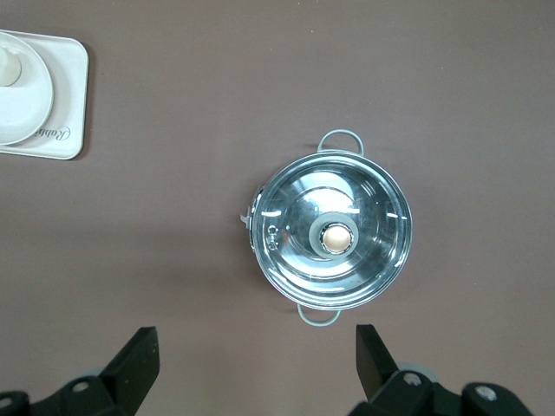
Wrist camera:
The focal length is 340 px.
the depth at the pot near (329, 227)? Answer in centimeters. 45 cm.
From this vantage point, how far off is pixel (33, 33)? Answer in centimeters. 62 cm.
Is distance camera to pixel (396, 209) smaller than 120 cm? Yep.
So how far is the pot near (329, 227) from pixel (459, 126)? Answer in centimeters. 36 cm.
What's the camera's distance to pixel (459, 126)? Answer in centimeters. 62 cm.
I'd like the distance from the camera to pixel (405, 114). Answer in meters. 0.62 m.
